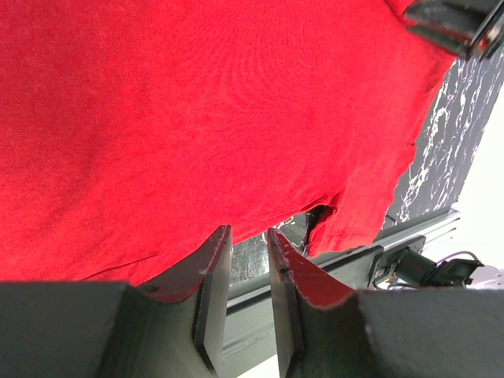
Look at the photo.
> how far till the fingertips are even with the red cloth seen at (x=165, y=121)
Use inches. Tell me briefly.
About 4.5 inches.
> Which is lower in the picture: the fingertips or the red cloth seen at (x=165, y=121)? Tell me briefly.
The fingertips are lower in the picture.
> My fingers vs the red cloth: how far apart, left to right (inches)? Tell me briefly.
Roughly 2.6 inches to the left.
